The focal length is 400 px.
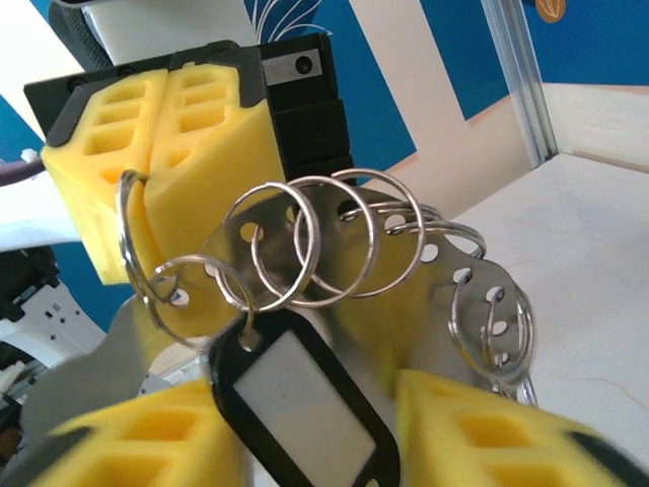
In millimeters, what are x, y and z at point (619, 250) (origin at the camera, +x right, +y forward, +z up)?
(383, 509, -8)

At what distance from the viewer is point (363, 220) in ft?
0.301

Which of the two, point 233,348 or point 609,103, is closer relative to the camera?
point 233,348

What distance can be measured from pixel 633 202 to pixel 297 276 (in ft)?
2.157

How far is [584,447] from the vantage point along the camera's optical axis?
0.060 m

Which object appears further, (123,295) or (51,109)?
(123,295)

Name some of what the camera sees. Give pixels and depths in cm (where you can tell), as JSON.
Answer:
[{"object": "black key tag", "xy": [305, 407], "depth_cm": 7.5}, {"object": "keyring", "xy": [455, 317]}]

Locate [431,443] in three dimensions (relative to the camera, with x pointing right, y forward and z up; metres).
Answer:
(0.018, 0.066, -0.033)

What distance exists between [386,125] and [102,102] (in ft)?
2.203

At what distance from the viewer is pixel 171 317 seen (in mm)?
74

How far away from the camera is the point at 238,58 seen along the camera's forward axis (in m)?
0.111

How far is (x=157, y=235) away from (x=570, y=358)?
0.484 meters

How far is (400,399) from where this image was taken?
0.092 metres

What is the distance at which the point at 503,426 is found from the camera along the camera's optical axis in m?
0.070

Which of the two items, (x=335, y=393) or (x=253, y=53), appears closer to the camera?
(x=335, y=393)

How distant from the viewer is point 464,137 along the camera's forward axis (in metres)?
0.765

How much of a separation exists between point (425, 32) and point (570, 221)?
39.1 cm

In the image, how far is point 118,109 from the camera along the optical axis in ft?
0.317
